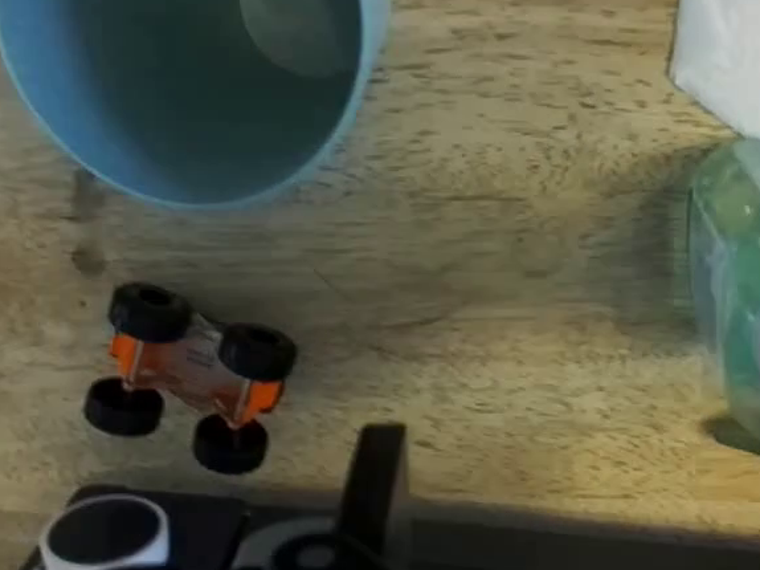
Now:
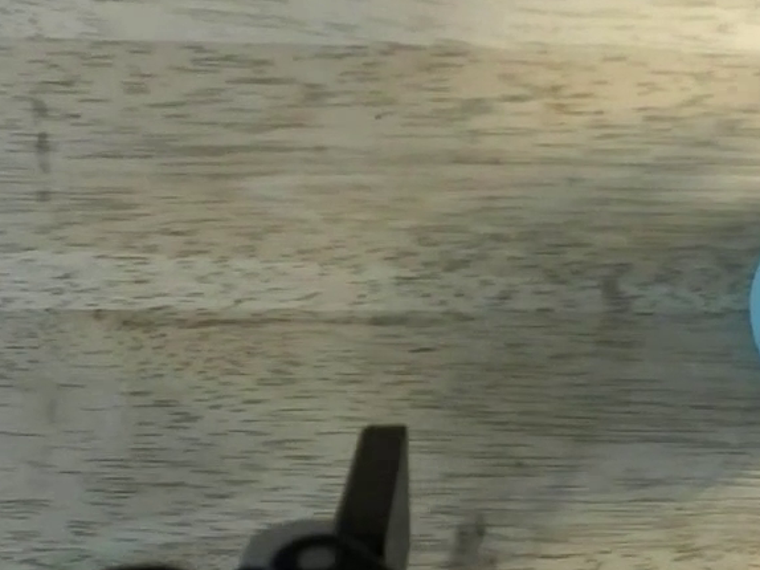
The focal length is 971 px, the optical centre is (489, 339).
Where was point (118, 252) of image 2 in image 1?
out of view
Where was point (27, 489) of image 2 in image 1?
out of view
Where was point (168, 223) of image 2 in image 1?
out of view
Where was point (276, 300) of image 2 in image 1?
out of view
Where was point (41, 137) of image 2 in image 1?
out of view
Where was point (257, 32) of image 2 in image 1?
out of view
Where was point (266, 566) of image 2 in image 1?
on the gripper
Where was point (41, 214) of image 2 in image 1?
out of view
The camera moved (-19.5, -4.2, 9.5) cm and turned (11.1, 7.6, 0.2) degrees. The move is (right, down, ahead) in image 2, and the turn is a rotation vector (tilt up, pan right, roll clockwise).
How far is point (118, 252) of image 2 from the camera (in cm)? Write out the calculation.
Match in image 1: out of view, so can't triangulate
Estimated depth ≈ 23.5 cm
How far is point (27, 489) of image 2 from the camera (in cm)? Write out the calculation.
Match in image 1: out of view, so can't triangulate
Estimated depth ≈ 24.4 cm
